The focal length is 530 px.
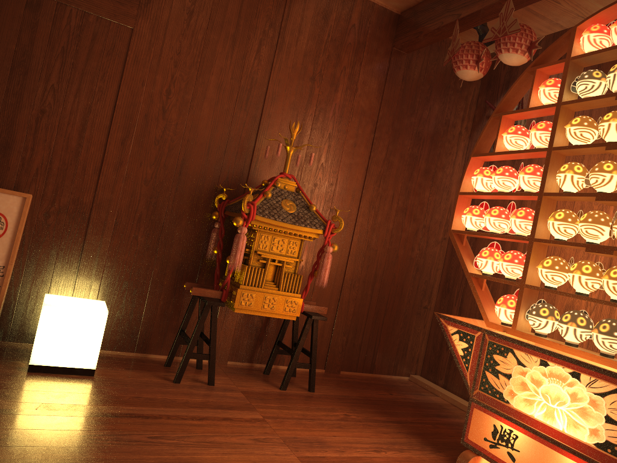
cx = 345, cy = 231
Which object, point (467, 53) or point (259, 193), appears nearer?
point (467, 53)

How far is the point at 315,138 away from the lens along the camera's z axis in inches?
137

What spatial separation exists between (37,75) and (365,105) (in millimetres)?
1940

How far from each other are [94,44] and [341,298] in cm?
211

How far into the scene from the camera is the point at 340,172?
3.58m

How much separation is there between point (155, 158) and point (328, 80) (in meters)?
1.22

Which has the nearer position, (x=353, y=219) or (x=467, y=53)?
(x=467, y=53)

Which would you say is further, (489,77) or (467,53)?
(489,77)

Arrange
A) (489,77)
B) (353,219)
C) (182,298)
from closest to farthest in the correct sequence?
(182,298), (353,219), (489,77)

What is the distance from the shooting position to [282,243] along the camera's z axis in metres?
2.95

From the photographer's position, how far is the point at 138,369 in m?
2.82

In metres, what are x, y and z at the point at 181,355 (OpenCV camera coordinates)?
(-0.98, 0.74, 3.17)

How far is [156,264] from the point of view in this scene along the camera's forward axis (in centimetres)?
308

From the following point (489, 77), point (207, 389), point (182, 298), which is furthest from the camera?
point (489, 77)

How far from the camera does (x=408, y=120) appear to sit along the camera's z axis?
3798mm

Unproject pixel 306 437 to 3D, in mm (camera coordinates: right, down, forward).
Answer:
(-174, 909, 2347)

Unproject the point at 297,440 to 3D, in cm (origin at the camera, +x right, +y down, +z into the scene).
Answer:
(-21, 90, 229)

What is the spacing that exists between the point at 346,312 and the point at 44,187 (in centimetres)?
197

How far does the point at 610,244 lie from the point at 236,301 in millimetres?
2014

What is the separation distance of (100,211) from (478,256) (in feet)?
6.74

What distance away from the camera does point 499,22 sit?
258cm

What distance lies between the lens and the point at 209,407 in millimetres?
2473

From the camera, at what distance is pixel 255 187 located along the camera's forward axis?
3304mm
